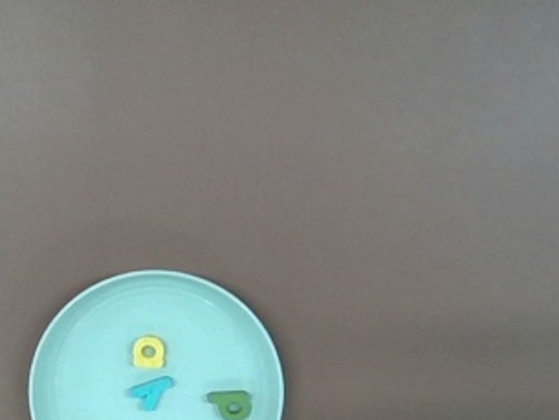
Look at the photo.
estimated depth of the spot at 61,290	544 millimetres
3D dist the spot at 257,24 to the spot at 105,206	179 millimetres
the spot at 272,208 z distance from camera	561 millimetres
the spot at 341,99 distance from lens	563 millimetres
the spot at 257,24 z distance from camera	552 millimetres
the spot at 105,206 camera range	545 millimetres
